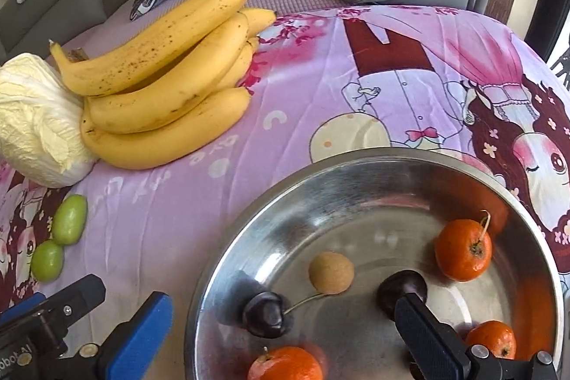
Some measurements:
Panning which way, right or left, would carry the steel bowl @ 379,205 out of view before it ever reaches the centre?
Left
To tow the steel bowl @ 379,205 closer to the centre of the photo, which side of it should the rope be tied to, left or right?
Left
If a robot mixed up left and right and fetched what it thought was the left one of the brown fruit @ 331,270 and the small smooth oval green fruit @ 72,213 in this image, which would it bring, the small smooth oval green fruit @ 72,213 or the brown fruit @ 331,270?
The brown fruit
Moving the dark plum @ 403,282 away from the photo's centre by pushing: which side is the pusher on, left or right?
Left
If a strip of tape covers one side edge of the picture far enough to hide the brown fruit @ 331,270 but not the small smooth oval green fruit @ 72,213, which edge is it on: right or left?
Right
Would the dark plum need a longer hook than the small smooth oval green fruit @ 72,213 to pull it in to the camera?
No
